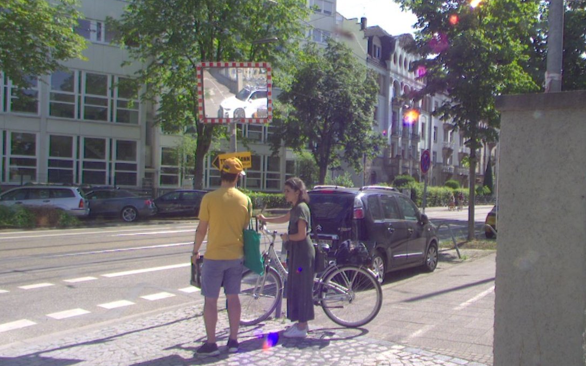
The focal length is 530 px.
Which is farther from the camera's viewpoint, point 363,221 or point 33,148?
point 33,148

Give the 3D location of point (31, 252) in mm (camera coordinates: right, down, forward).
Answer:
(-5647, 1461, 12072)

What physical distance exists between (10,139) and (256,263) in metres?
30.3

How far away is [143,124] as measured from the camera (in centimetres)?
3438

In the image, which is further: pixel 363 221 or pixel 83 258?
pixel 83 258

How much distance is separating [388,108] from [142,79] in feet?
122

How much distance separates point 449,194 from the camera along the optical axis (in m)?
63.0

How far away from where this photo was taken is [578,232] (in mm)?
2537

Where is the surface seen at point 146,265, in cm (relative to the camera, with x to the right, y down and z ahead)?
(-283, 154, 1060)

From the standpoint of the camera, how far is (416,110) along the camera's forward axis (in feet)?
225

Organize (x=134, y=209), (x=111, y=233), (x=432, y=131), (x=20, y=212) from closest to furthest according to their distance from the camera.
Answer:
(x=111, y=233)
(x=20, y=212)
(x=134, y=209)
(x=432, y=131)

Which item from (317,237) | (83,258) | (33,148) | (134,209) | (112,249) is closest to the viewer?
(317,237)

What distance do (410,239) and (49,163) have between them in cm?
2740

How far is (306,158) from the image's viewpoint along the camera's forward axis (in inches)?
1856

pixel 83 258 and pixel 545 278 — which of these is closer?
pixel 545 278

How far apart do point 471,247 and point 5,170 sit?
26.4m

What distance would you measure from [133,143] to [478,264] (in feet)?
95.2

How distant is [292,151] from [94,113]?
14548 millimetres

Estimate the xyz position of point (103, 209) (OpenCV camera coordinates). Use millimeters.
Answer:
(-8031, 1086, 23533)

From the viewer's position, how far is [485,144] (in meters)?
15.6

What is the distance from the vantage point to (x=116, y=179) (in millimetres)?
30268

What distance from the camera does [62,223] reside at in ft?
64.9

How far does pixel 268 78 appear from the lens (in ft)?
22.1
